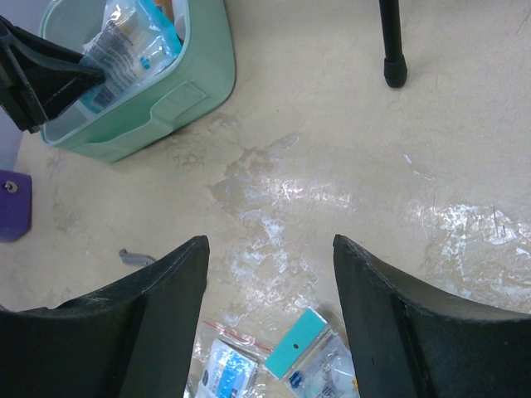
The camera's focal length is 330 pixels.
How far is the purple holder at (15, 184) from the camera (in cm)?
54.7
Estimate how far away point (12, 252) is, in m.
0.557
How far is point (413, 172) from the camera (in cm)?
26.5
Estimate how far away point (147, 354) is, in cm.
7.8
